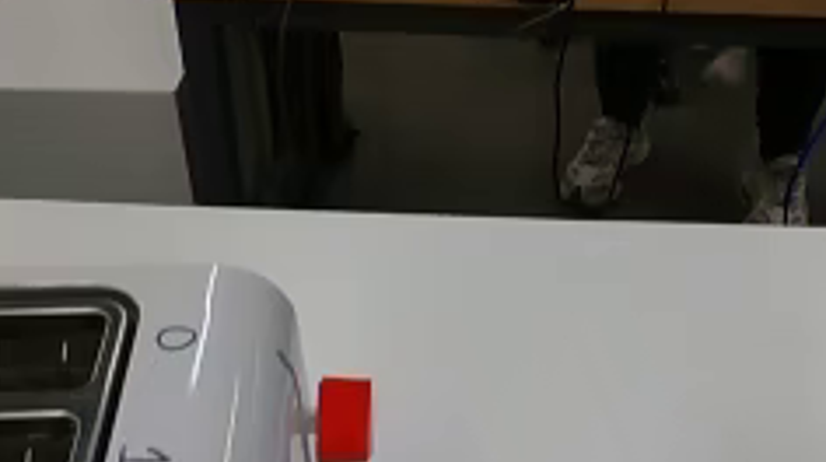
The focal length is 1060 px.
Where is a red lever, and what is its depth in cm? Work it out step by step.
Location: (344, 421)
Edges: (316, 420), (369, 420)
Size in pixels = 369 - 316 = 53 px
Real size ~ 1.6 cm
Distance from the camera = focal length * real size / size in pixels = 1060 * 1.6 / 53 = 32.0 cm
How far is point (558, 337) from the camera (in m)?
0.641
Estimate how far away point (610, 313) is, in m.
0.657
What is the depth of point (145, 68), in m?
1.557
